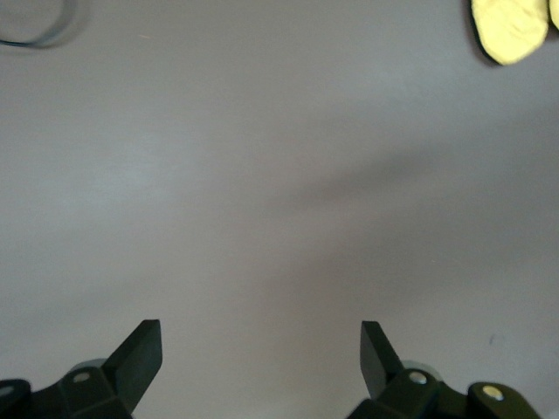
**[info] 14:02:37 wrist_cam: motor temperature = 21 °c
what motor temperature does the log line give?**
21 °c

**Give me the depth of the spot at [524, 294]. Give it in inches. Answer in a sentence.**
From the viewpoint of this photo, the spot at [524, 294] is 21.1 inches away.

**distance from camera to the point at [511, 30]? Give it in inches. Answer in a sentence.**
Seen from the camera, the point at [511, 30] lies at a depth of 17.4 inches.

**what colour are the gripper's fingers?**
the gripper's fingers are black.

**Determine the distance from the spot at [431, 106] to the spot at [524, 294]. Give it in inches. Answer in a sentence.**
The real-world distance between the spot at [431, 106] and the spot at [524, 294] is approximately 13.4 inches.

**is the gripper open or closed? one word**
open

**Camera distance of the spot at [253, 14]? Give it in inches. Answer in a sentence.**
From the lens, the spot at [253, 14] is about 16.7 inches away.

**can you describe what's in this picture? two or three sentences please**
it's a mostly empty, smooth grey surface with some soft shadows and reflections on it. two dark gripper fingers poke in at the bottom. something yellow is partly in view at the top right, and a thin dark curved thing, maybe a cable, is at the top left.

